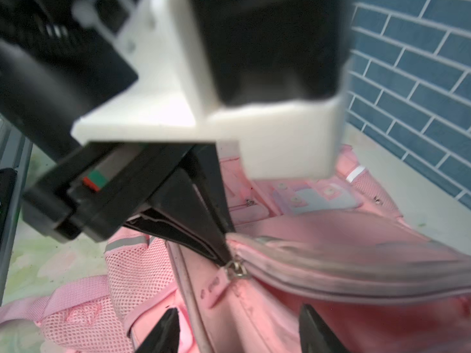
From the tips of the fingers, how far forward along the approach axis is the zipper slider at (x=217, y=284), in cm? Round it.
3 cm forward.
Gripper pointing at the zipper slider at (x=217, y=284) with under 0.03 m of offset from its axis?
Yep.
